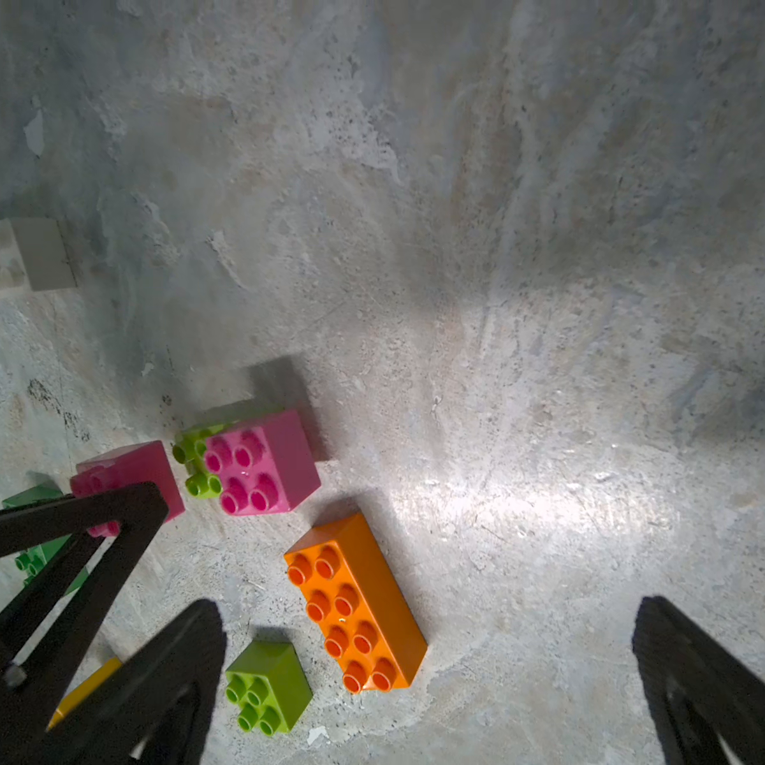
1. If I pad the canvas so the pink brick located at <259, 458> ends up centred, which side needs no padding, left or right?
right
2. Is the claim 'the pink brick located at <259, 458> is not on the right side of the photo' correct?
yes
